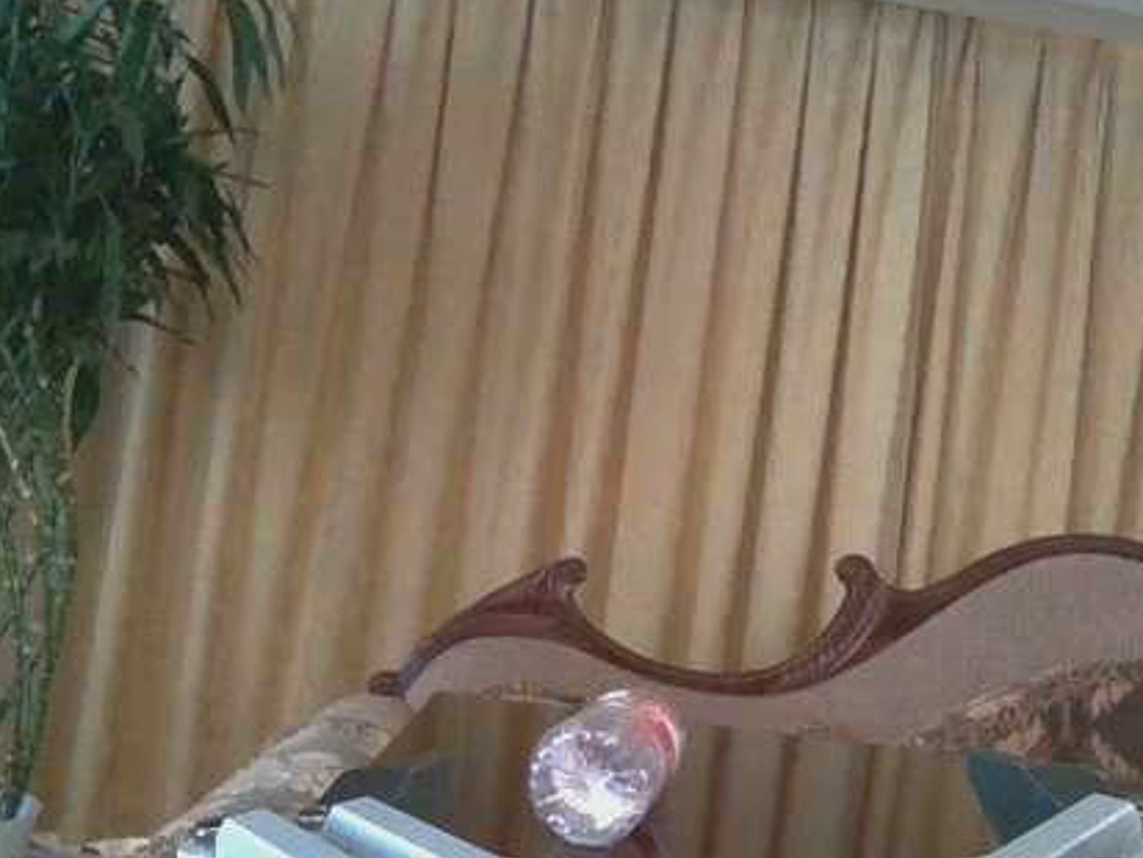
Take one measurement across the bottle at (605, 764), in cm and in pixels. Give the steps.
Physical size ≈ 6.4 cm
Endpoints: (563, 722), (649, 808)
Size in the image = √((649 - 563)² + (808 - 722)²) = 122 px
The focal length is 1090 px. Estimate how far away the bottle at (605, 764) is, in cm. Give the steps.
Distance = focal length × physical size / size in the image = 1090 × 6.4 / 122 = 57.2 cm
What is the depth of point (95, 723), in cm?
247.2
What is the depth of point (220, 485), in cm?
252.5
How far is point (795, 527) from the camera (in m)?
2.63
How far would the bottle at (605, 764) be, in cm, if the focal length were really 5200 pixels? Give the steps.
Distance = focal length × physical size / size in the image = 5200 × 6.4 / 122 = 272.8 cm
